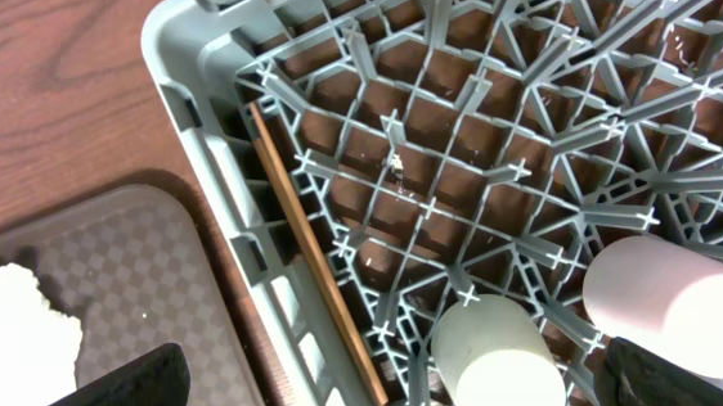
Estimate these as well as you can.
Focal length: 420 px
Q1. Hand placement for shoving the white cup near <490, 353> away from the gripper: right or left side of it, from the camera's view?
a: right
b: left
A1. b

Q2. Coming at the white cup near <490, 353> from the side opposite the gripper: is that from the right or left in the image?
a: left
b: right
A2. b

